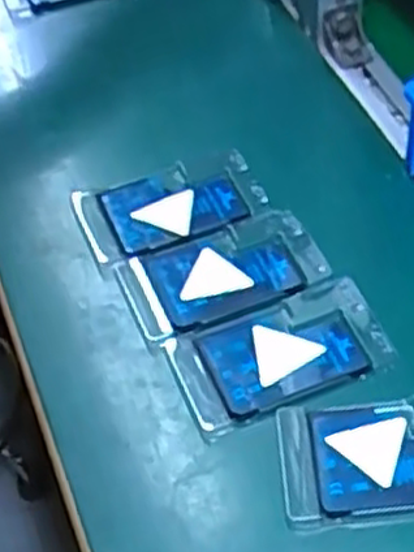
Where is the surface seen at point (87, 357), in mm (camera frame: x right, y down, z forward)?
(-74, 52, 551)

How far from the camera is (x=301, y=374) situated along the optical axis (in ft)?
1.67

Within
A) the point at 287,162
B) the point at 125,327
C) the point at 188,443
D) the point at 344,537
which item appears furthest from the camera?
the point at 287,162

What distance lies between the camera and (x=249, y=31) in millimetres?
757

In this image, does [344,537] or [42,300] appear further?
[42,300]

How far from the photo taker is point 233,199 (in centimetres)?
60.8

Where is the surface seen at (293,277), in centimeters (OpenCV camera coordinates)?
(5.6, 0.2, 56.3)

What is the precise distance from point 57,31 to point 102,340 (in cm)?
37.5

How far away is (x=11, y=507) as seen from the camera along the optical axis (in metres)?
1.26

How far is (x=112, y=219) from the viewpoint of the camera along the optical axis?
61.0 centimetres

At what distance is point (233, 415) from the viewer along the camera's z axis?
1.642 ft

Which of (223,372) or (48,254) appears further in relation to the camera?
(48,254)

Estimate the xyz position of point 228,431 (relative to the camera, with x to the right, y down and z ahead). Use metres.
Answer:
(0.012, 0.090, 0.495)

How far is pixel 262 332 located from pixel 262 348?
1.3 centimetres

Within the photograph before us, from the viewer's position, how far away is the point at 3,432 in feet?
4.04

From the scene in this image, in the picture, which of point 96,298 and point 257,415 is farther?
point 96,298

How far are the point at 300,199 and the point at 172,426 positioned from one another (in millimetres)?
262

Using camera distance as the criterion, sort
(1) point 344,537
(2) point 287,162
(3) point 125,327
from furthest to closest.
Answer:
1. (2) point 287,162
2. (3) point 125,327
3. (1) point 344,537

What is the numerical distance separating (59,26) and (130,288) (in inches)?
13.35

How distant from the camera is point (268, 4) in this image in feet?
2.43

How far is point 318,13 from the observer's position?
26.70 inches

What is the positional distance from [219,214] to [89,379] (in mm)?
147

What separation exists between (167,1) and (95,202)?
0.27m
